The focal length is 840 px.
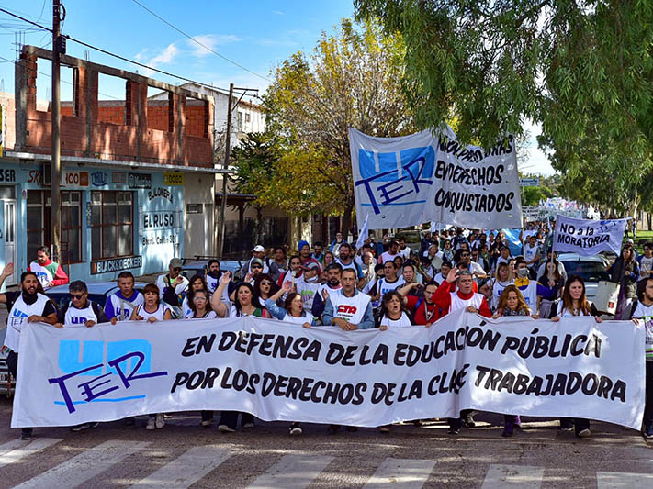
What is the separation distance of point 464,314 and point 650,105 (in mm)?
3932

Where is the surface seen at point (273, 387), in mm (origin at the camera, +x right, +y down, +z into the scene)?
(-568, 1529, 8940)

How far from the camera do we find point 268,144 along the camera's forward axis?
39.0m

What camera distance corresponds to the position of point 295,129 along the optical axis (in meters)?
30.2

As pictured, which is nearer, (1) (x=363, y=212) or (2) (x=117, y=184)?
(1) (x=363, y=212)

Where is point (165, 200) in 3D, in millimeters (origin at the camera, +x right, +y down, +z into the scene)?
(-6053, -1661, 31577)

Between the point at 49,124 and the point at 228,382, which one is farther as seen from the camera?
the point at 49,124

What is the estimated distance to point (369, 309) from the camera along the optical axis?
30.4ft

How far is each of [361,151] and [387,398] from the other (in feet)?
17.0

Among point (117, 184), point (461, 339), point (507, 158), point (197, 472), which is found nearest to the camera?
point (197, 472)

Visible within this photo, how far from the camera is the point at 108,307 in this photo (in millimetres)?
9888

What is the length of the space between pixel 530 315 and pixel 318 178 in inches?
861

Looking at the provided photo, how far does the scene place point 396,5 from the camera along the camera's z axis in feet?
36.3

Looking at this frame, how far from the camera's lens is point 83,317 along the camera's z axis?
9.29m

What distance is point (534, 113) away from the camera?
32.3 feet

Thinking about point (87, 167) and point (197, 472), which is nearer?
point (197, 472)

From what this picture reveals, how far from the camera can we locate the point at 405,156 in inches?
502

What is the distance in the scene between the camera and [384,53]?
2869 cm

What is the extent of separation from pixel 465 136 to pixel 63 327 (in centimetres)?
578

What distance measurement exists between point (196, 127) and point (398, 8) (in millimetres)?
24093

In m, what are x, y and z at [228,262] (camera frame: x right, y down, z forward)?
(-1.92, 0.36, 16.42)

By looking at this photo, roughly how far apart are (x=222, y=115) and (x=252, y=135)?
26.8m

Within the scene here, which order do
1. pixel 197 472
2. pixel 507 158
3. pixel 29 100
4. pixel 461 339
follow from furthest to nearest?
1. pixel 29 100
2. pixel 507 158
3. pixel 461 339
4. pixel 197 472
